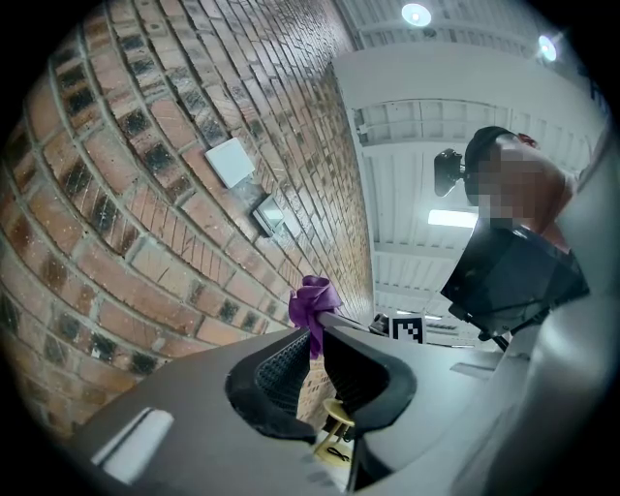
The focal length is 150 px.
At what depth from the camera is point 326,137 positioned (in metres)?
0.621

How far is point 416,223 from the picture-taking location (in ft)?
5.515

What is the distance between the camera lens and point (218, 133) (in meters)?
0.231

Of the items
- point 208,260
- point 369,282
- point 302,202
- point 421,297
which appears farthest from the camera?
point 421,297

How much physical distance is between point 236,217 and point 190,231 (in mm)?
106

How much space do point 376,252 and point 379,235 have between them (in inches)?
10.50

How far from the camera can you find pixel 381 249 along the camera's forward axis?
2.197 m

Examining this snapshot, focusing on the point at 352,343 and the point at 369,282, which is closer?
the point at 352,343

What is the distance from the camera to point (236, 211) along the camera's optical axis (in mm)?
304

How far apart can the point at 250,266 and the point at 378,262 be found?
260.1 cm

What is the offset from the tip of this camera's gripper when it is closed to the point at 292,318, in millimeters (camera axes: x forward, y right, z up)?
(142, -44, -76)

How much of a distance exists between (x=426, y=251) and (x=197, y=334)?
2.545 meters

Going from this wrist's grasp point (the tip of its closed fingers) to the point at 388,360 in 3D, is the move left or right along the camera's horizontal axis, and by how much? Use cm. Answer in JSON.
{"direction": "right", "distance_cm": 2.9}

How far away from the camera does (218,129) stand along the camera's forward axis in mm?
229

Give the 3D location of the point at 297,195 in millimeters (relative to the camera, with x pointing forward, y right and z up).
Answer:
(487, -47, 183)

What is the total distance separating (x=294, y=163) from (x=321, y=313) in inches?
18.04

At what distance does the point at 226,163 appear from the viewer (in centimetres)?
25.8

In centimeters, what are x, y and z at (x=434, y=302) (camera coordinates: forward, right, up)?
(256.8, 272.2, -121.4)

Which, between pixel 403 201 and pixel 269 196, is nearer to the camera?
pixel 269 196

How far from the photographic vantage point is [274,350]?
73mm

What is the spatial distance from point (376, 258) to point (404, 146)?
6.102ft

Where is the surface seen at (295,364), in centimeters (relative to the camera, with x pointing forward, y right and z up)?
(8.5, -1.1, -8.1)

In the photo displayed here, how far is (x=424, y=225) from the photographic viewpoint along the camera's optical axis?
5.350ft

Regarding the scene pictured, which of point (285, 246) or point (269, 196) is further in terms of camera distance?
point (285, 246)

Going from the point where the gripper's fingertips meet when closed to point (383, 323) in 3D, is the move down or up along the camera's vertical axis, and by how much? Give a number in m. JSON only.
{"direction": "down", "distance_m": 0.077}

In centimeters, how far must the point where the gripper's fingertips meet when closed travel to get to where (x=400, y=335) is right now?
16.9

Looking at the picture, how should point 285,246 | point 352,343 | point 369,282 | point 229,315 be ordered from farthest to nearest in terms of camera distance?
point 369,282 → point 285,246 → point 229,315 → point 352,343
